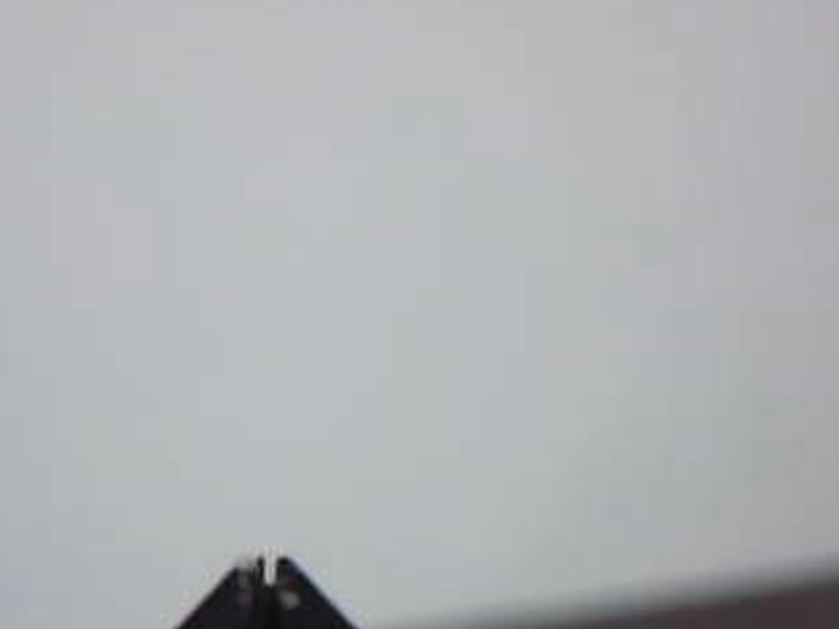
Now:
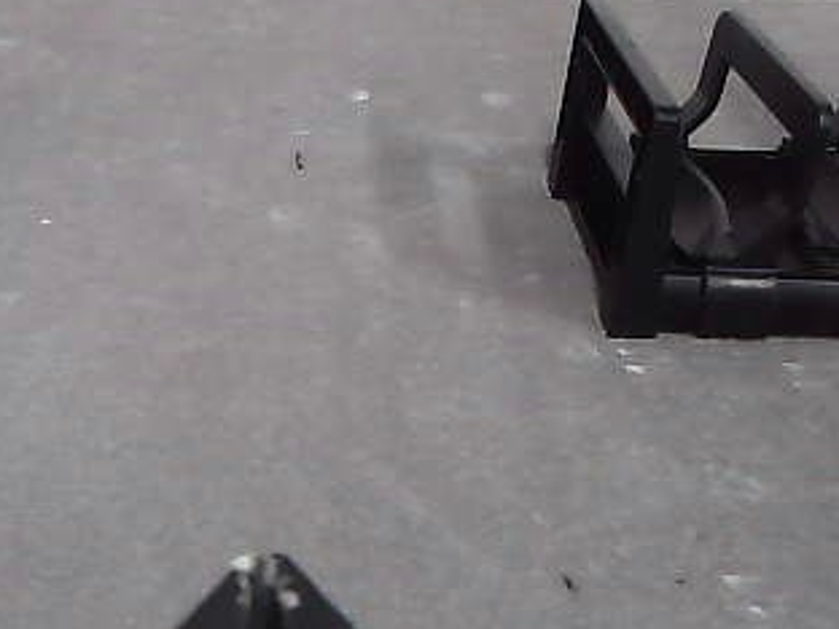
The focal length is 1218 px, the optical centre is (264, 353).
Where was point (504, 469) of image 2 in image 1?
out of view
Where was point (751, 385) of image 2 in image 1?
out of view
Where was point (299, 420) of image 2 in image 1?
out of view
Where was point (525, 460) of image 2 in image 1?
out of view
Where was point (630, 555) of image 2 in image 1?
out of view
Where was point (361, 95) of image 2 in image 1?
out of view
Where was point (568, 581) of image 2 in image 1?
out of view
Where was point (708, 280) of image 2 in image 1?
out of view
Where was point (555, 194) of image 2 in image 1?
out of view
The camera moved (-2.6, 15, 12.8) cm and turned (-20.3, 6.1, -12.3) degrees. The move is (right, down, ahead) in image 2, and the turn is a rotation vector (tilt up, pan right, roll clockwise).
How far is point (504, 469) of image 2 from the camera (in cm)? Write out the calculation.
In image 1: out of view, so can't triangulate
Depth: about 33.9 cm
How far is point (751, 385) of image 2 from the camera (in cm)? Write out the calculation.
In image 1: out of view, so can't triangulate
Depth: about 37.7 cm
